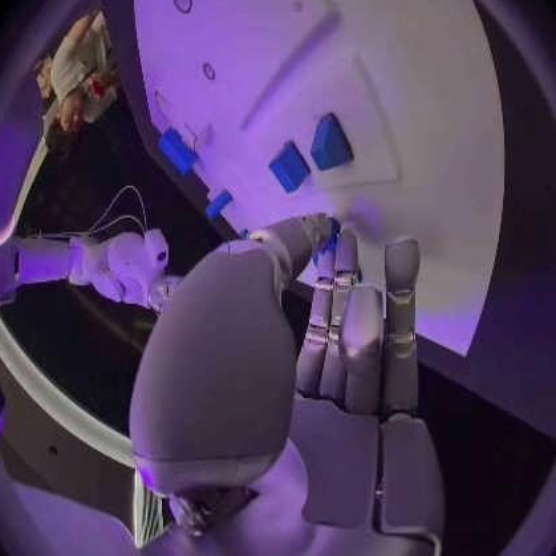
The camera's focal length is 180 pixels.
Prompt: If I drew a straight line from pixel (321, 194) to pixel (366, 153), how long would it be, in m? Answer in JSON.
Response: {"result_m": 0.055}

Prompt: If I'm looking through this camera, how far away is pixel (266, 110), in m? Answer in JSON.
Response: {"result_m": 0.103}

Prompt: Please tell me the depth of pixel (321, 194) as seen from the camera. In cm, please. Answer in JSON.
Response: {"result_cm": 13.1}

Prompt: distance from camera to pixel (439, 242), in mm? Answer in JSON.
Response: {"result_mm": 81}

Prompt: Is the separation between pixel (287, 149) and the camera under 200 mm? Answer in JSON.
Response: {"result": true}

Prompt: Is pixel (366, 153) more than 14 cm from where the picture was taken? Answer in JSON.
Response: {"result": false}

